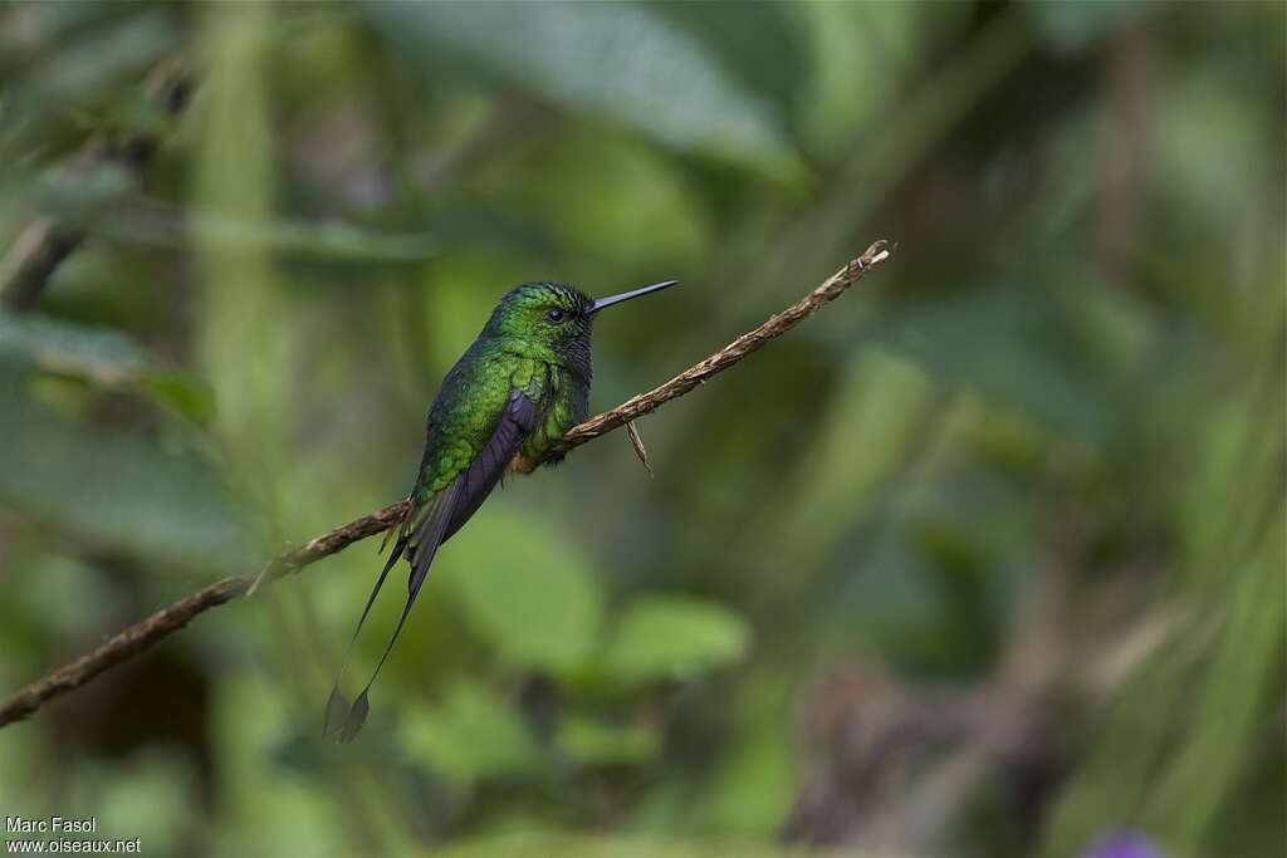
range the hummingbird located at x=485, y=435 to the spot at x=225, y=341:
4 cm
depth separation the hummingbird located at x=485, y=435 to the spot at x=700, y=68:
7 cm
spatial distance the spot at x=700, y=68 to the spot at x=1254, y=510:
18 cm
